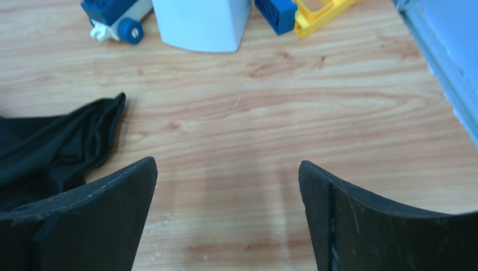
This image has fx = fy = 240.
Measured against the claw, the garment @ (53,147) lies left.
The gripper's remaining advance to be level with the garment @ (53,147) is 1.5 inches.
